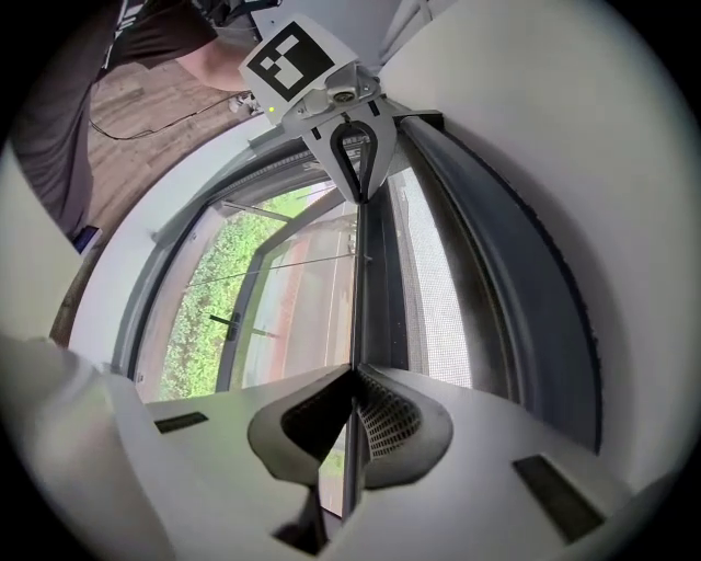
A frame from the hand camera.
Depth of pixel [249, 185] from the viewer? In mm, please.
467

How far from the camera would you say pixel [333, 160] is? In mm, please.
140

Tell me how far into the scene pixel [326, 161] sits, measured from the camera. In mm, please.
143

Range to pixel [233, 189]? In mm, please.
475

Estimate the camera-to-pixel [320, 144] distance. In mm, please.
130

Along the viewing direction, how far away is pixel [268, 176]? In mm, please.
443

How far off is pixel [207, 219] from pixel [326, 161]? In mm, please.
711

